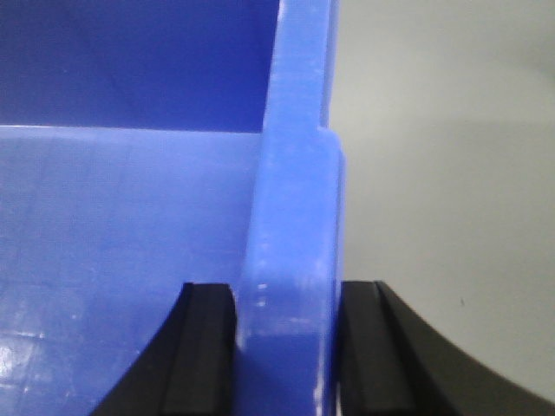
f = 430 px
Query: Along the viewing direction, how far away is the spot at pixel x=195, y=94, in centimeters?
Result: approximately 28.1 cm
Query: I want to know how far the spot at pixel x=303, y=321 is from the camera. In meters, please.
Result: approximately 0.094 m
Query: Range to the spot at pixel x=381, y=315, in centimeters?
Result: approximately 9.6 cm
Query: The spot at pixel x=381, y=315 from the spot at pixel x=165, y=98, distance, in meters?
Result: approximately 0.235 m
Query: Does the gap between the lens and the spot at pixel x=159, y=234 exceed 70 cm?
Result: no
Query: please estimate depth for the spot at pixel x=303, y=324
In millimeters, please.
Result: approximately 94 mm
